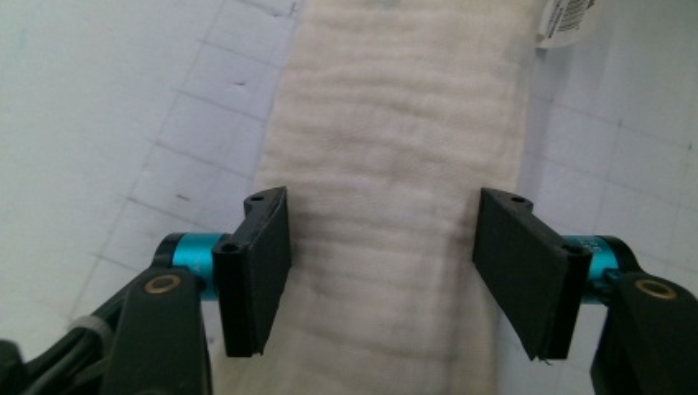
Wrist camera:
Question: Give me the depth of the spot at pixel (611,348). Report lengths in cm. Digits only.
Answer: 6.1

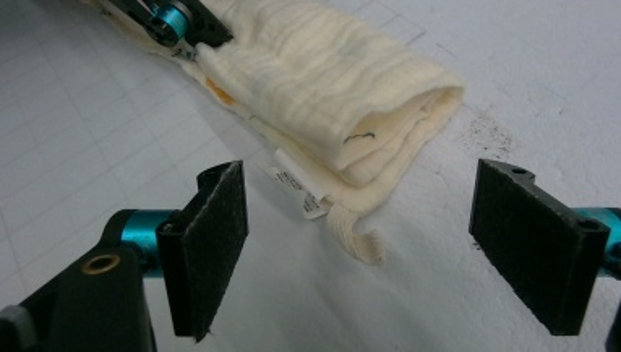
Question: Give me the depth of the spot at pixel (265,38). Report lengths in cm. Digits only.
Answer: 16.3

